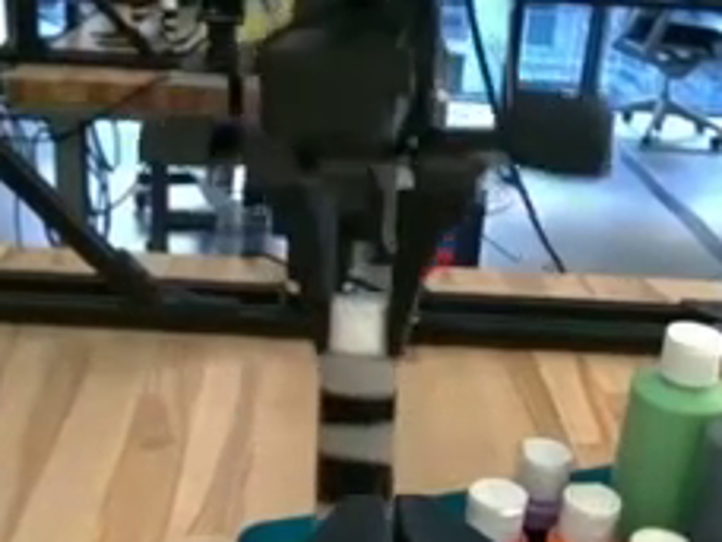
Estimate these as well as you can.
**Question:** Tell me if point (39,480) is farther away than point (657,400). Write 1 for yes and 0 for no.
**Answer:** 1

**Question:** How far does point (80,115) lie from the point of view of this shot in inches? Number only.
**Answer:** 70

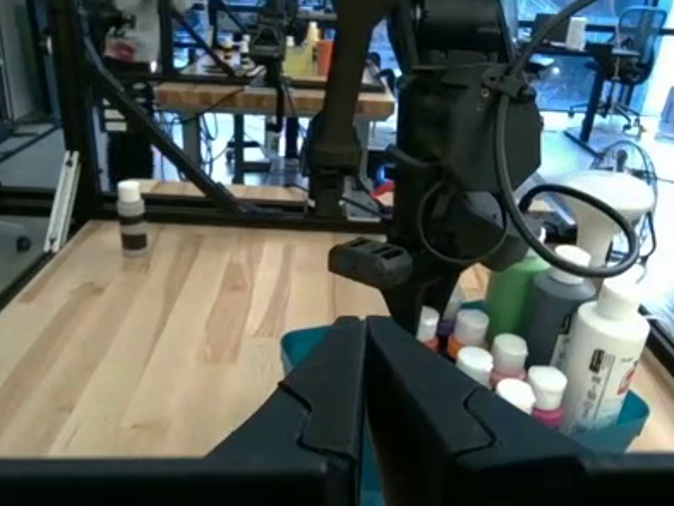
**Question:** Tell me if point (402,163) is farther away than point (78,175). Write 1 for yes and 0 for no.
**Answer:** 0

**Question:** How far does point (40,395) lie from the point of view of this shot in inches? Number only.
**Answer:** 19

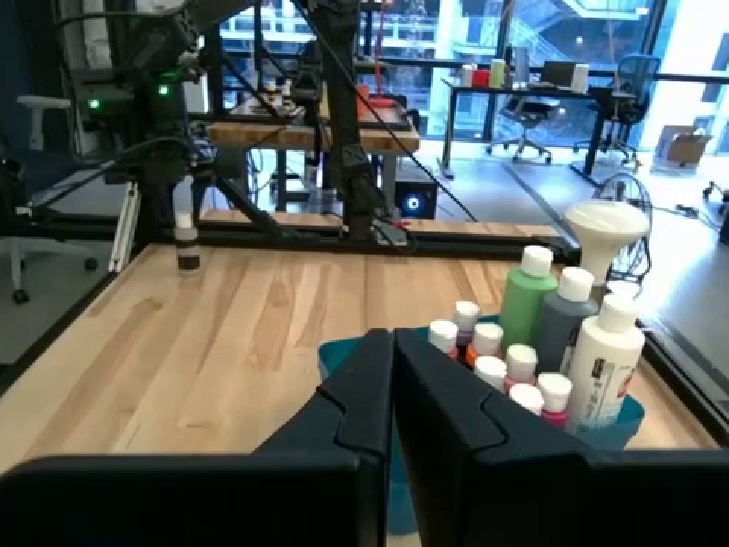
**Question:** Tell me if point (263,87) is farther away than point (632,234). Write 1 for yes and 0 for no.
**Answer:** 1

**Question:** How far does point (550,120) lie from the point of view of this shot in inches? Number only.
**Answer:** 172

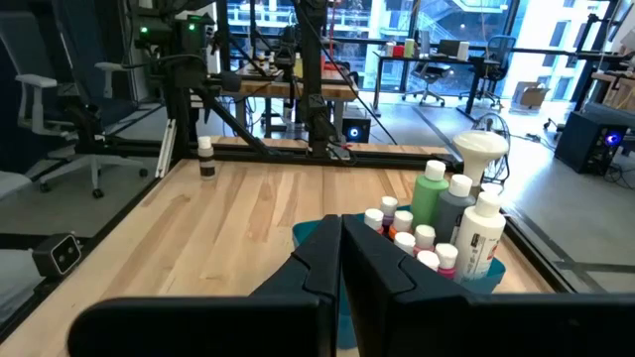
**Question:** Tell me if point (436,121) is farther away than point (64,44). Write 1 for yes and 0 for no.
**Answer:** 1

**Question:** How far does point (575,273) lie from the point of view of this shot in inches? Number only.
**Answer:** 64

